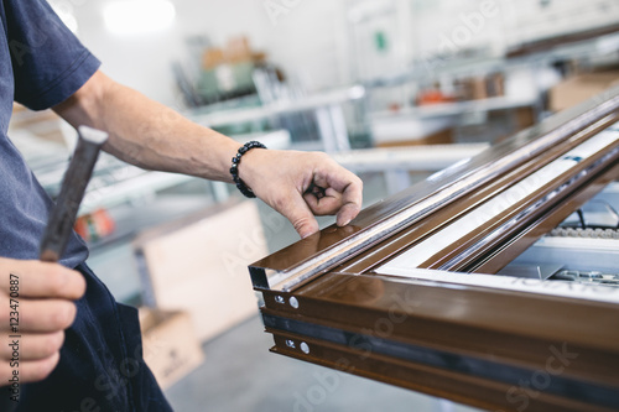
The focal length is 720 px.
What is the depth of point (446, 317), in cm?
61.8
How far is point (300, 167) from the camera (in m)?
0.864
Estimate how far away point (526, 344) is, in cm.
58.3
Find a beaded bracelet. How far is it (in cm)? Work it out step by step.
Pixel: (237, 167)
Endpoints: (240, 192), (248, 141)
Size in pixels = √((248 - 240)² + (192 - 141)²) = 52 px
Actual size ≈ 6.5 cm
Depth = focal length × actual size / size in pixels = 720 × 6.5 / 52 = 90.0 cm
